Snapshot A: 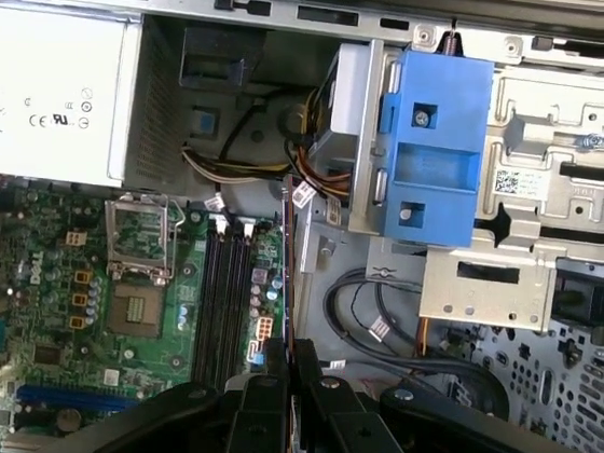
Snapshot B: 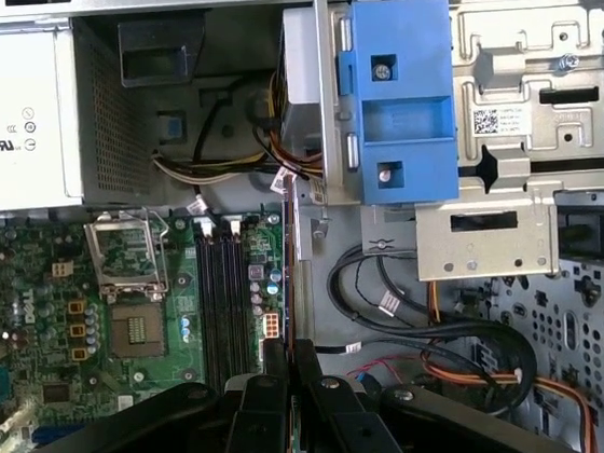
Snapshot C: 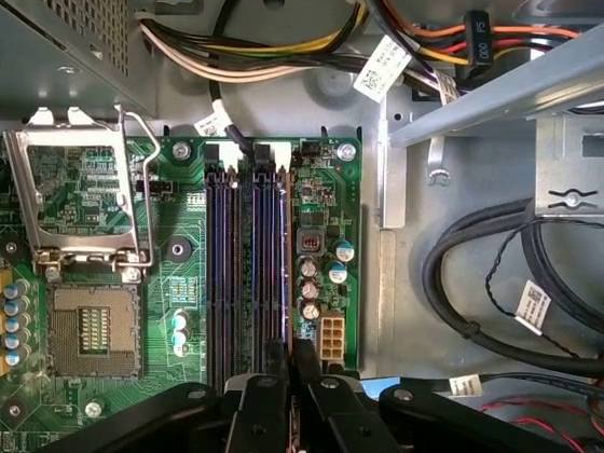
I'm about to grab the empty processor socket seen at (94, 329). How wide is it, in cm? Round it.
4cm
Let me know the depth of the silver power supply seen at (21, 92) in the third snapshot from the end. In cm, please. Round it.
20cm
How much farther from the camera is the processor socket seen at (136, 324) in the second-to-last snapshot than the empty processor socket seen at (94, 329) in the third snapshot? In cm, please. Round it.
14cm
